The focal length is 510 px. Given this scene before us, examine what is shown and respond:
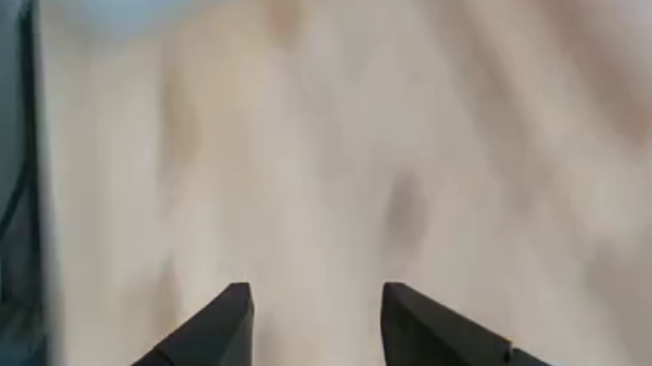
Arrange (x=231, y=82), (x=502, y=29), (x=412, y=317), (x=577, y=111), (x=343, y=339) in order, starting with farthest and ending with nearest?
1. (x=231, y=82)
2. (x=502, y=29)
3. (x=577, y=111)
4. (x=343, y=339)
5. (x=412, y=317)

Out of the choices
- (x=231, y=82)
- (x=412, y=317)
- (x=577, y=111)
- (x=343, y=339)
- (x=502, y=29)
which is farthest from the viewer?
(x=231, y=82)

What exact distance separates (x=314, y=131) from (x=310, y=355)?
14.5cm

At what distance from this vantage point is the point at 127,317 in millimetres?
323

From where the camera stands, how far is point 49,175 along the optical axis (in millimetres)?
388

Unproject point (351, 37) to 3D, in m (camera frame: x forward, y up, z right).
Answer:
(0.369, 0.102, 0.017)

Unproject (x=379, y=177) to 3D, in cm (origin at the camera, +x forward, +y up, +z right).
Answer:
(32.2, 0.3, 3.2)

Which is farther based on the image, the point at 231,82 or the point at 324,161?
the point at 231,82

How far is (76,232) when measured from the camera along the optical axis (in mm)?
360

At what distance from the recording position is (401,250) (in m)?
0.30

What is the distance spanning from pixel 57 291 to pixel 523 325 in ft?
0.99

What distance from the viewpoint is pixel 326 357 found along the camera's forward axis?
0.28 meters

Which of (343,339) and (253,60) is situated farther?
(253,60)

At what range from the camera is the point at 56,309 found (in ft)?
1.11

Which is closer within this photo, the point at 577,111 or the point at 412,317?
the point at 412,317

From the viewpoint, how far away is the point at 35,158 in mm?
399

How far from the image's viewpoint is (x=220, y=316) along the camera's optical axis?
0.08 meters

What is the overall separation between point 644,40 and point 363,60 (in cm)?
16.3

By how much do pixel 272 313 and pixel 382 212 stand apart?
9.0 centimetres

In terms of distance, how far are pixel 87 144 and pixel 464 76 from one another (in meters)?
0.28

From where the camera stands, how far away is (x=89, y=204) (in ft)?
1.21

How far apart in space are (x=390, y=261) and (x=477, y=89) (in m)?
0.12

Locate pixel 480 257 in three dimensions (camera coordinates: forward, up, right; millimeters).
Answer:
(288, -42, 84)
